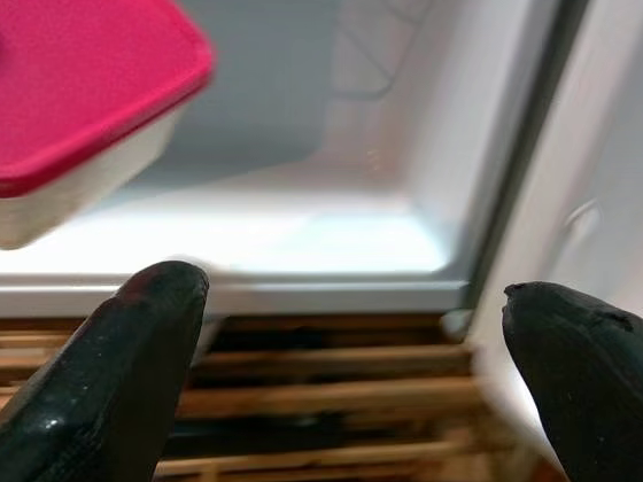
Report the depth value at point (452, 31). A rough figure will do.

0.27 metres

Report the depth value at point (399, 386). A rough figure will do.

0.27 metres

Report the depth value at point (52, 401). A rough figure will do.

0.06 metres

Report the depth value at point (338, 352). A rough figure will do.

0.29 metres

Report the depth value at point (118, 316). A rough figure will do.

0.07 metres

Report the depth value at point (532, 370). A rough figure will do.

0.09 metres

